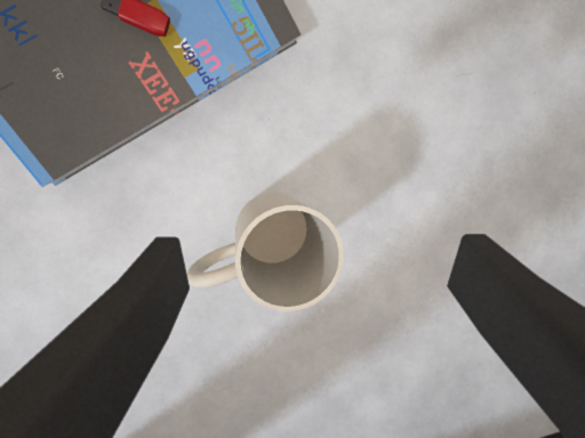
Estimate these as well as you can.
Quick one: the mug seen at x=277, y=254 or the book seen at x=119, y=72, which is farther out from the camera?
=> The mug
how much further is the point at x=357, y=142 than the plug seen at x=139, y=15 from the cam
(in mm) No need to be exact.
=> Approx. 68 mm
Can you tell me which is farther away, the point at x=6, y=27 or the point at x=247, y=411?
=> The point at x=247, y=411
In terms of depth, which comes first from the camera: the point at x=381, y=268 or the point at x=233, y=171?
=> The point at x=233, y=171
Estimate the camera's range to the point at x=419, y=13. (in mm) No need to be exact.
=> Approx. 263 mm
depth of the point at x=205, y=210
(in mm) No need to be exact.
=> Approx. 258 mm
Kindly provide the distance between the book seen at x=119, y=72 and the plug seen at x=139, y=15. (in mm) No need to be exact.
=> Approx. 40 mm
